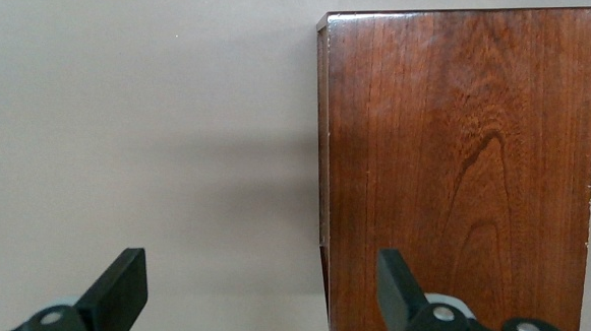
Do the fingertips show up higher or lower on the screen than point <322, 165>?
The fingertips are lower in the picture.
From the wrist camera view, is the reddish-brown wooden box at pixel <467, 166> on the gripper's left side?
Nope
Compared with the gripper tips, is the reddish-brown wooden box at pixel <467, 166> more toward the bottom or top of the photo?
The reddish-brown wooden box at pixel <467, 166> is nearer the top of the photo than the gripper tips.
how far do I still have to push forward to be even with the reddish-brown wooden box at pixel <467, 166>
Roughly 8.3 in ahead of the tips.
